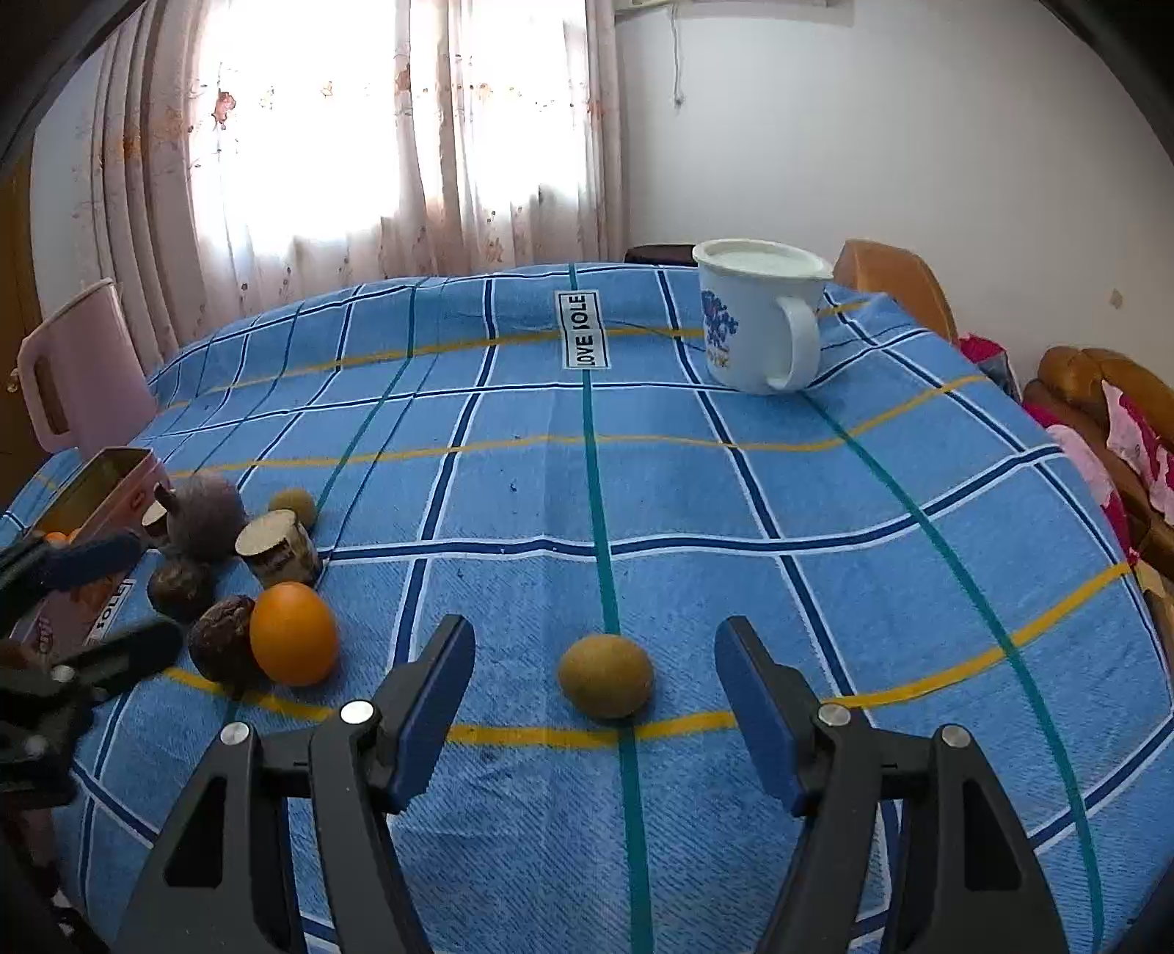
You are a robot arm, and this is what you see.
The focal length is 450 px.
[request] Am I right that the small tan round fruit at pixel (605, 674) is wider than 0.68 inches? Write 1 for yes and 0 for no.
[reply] 1
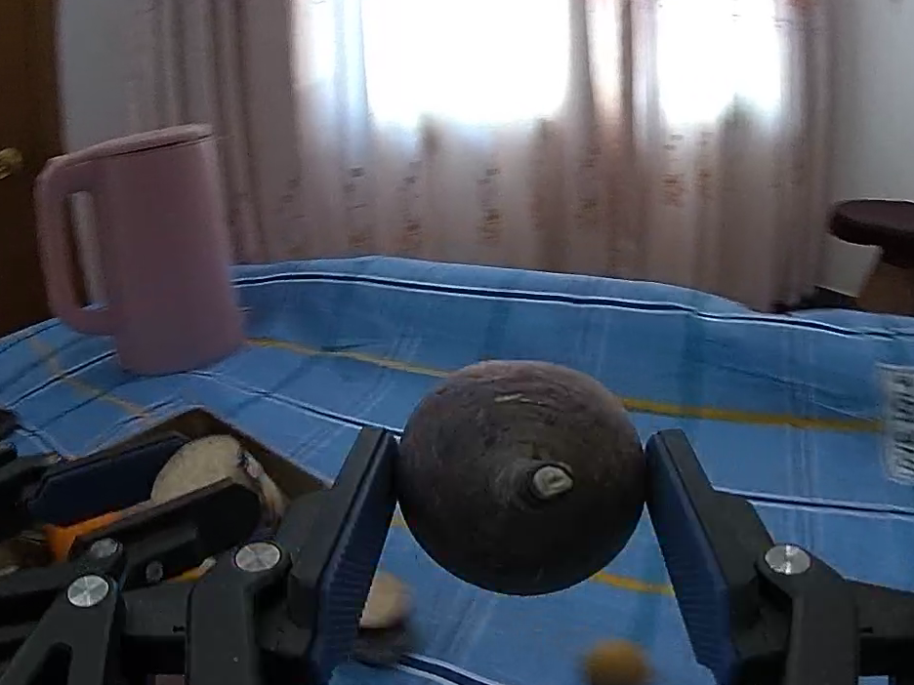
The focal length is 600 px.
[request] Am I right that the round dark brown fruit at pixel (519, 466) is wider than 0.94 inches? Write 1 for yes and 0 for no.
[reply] 1
